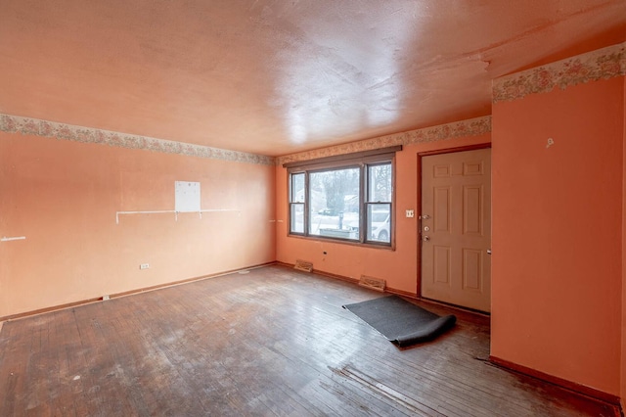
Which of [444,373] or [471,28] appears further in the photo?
[444,373]

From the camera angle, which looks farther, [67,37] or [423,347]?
[423,347]

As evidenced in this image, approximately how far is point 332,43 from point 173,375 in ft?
9.67

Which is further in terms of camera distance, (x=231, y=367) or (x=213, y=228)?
(x=213, y=228)

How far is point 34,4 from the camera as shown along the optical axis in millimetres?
1522

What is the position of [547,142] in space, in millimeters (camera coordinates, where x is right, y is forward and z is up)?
(1937, 2266, 546)

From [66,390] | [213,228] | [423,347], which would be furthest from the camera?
[213,228]

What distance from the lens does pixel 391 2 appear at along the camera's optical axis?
4.97 feet

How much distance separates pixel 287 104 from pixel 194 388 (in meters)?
2.84

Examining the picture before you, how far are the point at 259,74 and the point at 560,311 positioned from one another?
10.4 feet

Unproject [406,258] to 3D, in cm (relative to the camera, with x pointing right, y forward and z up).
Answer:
(149, 437, -80)

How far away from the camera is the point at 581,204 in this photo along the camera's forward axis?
83.7 inches

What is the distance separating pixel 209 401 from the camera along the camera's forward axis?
205 cm

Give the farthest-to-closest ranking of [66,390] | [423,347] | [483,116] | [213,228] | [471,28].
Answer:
[213,228] → [483,116] → [423,347] → [66,390] → [471,28]

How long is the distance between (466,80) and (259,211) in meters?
4.83

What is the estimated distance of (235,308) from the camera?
3844 millimetres

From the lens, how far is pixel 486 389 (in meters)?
2.18

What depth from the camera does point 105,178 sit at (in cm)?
423

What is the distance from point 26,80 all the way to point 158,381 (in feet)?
9.52

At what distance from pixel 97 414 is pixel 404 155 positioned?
450cm

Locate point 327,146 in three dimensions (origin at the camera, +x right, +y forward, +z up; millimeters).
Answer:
(281, 5430, 1230)

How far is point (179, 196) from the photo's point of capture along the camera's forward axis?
505cm

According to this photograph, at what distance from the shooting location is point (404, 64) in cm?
222
